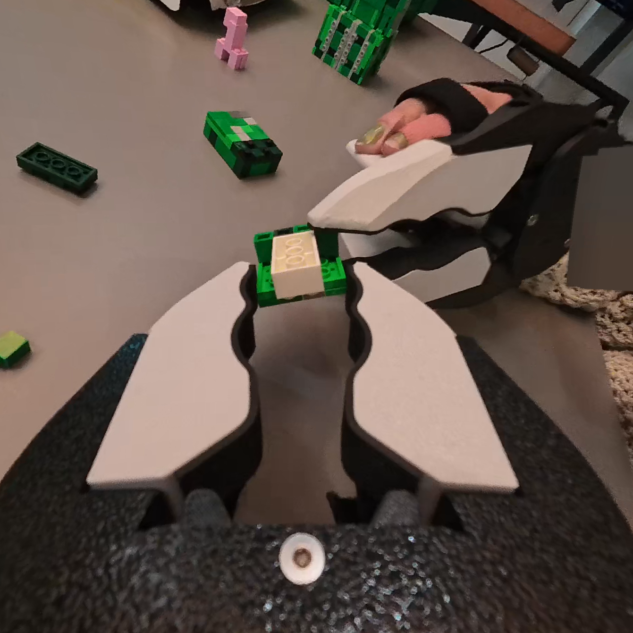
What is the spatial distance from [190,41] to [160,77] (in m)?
0.078

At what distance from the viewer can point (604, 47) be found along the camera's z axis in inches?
90.65

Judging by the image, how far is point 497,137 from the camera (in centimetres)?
13.9

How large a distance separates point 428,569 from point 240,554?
24 millimetres

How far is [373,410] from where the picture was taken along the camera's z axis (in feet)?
0.252

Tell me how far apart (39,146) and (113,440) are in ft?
0.633

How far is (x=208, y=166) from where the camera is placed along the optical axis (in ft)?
0.788

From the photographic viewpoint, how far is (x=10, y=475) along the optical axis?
62 millimetres

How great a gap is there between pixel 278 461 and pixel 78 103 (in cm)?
24.2

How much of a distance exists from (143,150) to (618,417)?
359mm

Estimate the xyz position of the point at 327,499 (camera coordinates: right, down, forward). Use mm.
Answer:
(4, 75, 163)

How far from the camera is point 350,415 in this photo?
0.076m

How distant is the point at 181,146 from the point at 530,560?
26.4 centimetres

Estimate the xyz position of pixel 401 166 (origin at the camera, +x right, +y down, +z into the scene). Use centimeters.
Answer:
(3.0, -5.4, 13.3)

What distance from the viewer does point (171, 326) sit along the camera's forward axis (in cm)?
9.4

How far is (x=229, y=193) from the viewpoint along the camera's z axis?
0.770 feet

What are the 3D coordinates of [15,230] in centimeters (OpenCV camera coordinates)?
(-13.8, -4.0, 16.4)

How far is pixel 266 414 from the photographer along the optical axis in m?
0.170
